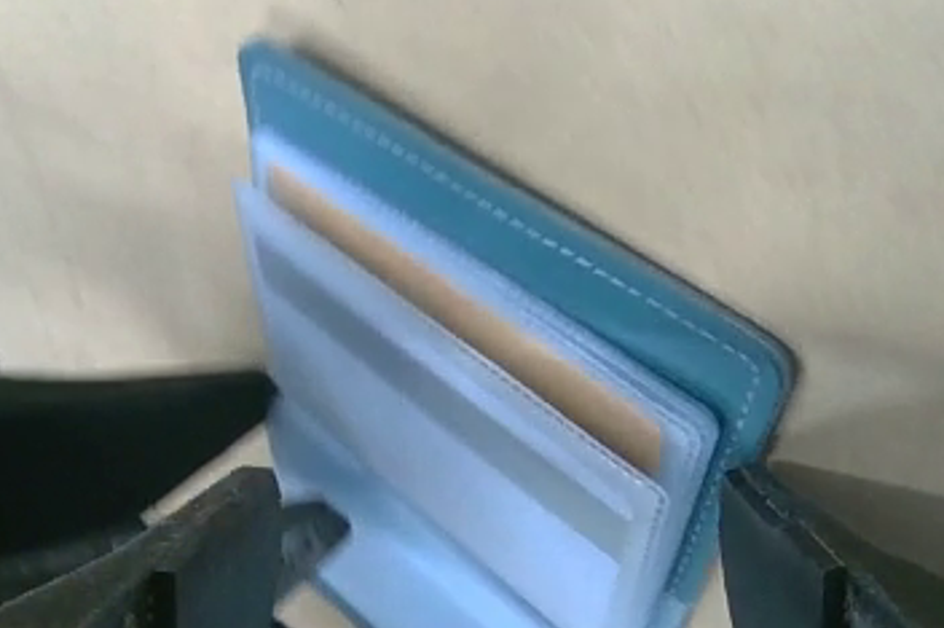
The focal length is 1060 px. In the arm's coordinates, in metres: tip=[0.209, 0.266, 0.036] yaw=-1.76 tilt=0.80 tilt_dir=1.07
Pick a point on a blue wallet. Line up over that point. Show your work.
Blue wallet: at (521, 406)
Spot straight below the gripper: (578, 428)
Error right in the picture ≈ -0.012 m
Error up in the picture ≈ -0.002 m
Picture right, in the arm's axes = (cos(yaw), sin(yaw)) = (cos(-1.76), sin(-1.76)) = (-0.188, -0.982)
Picture up, in the arm's axes = (-sin(yaw), cos(yaw)) = (0.982, -0.188)
Move = error right × picture right + error up × picture up = -0.012 × (-0.188, -0.982) + (-0.002) × (0.982, -0.188) = (0.000, 0.012) m
Goal = tip + move = (0.209, 0.266) + (0.000, 0.012) = (0.209, 0.278) m
Length of the move = √(0.000² + 0.012²) = 0.012 m
Lined up before moving (within 0.02 m)? 0.012 < 0.02, so yes
